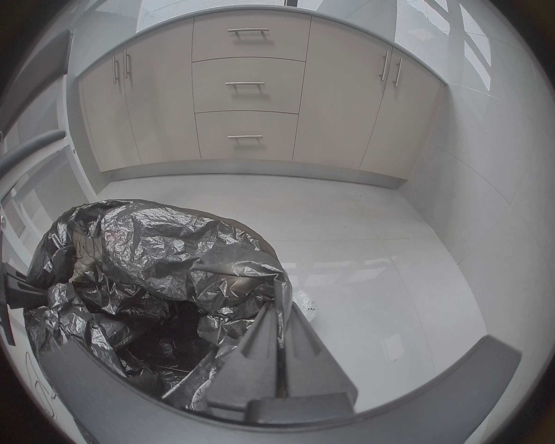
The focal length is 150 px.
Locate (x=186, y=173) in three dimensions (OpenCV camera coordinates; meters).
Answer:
(-0.522, -0.283, 0.754)

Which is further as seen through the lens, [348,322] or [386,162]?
[386,162]

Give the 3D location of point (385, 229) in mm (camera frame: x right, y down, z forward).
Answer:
(472, 30, 570)

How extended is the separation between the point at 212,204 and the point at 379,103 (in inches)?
34.55

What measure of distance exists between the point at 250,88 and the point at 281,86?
124mm

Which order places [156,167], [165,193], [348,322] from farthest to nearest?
[156,167]
[165,193]
[348,322]

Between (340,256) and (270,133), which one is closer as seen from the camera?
(340,256)

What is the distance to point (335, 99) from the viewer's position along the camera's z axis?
497 mm

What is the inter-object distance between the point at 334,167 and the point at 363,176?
8.52 inches

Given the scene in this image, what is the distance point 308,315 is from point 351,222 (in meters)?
0.44

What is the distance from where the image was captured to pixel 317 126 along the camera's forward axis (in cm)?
58.5

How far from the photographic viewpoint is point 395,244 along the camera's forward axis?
508 millimetres

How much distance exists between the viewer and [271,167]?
0.77 m

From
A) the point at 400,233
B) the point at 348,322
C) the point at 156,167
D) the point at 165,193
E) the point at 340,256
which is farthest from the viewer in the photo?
the point at 156,167

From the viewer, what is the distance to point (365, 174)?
80.5 cm

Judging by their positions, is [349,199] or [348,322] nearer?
[348,322]

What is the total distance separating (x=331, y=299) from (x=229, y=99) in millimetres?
789

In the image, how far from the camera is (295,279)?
1.274 ft

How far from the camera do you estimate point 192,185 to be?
68.8 cm

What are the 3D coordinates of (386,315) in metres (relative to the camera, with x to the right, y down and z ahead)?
(0.296, 0.254, 0.312)

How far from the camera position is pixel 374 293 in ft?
1.19

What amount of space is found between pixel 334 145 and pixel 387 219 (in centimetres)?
44.1

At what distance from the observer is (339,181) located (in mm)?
847
